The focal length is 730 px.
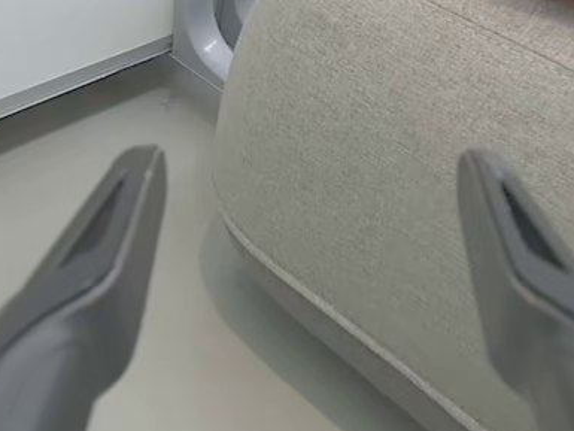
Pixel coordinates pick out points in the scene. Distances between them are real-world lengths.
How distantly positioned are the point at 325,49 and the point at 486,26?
89mm

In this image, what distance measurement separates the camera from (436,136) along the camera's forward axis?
1.194 feet

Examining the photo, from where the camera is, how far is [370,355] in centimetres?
47.8

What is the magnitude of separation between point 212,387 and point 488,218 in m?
0.49

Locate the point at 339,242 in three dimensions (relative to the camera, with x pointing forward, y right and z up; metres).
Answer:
(0.437, 0.032, -0.015)

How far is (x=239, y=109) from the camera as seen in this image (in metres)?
0.46

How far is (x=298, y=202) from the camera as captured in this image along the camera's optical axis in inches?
17.55

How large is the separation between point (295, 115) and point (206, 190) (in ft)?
0.96

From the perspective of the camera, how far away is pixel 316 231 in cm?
44.6

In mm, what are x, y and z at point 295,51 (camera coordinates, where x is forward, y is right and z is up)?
(410, 6, 95)

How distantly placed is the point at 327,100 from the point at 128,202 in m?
0.32

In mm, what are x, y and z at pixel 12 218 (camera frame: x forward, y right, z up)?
(639, -239, -1)

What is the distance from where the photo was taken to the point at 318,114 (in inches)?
16.04

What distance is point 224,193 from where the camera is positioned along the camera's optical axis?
1.662 ft

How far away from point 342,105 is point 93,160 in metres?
0.38

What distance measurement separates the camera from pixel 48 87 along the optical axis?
659mm

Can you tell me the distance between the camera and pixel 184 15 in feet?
2.35

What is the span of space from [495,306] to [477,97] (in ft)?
0.91
